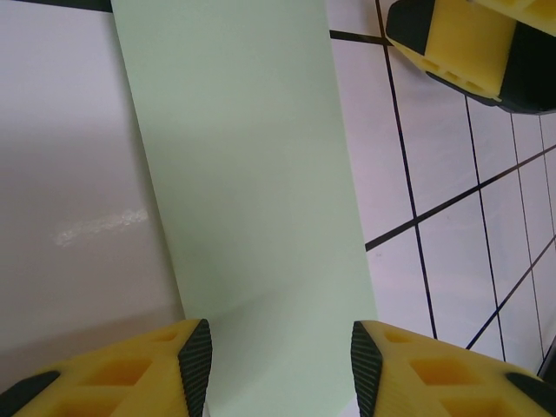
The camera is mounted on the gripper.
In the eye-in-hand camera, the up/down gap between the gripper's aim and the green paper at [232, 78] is 6 centimetres up.
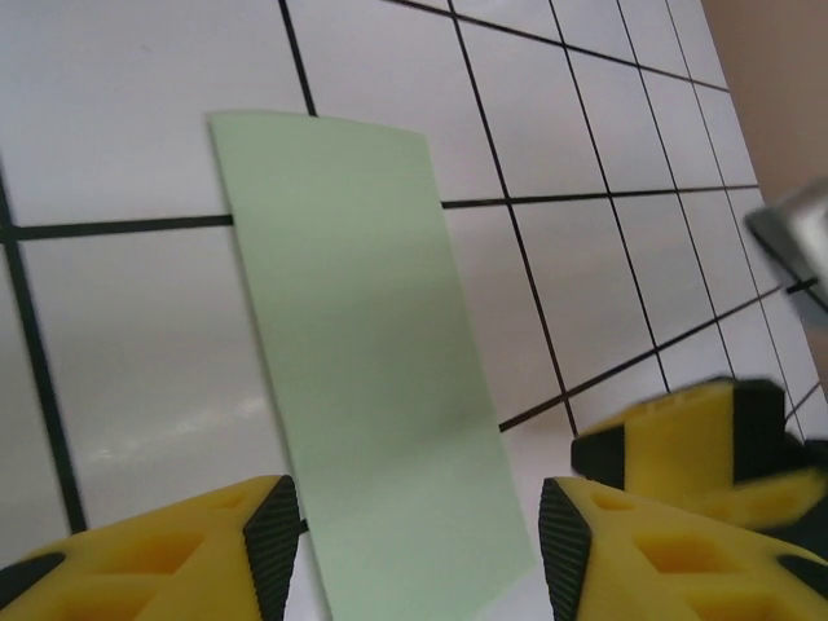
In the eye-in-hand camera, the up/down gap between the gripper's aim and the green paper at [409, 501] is 7 centimetres down.
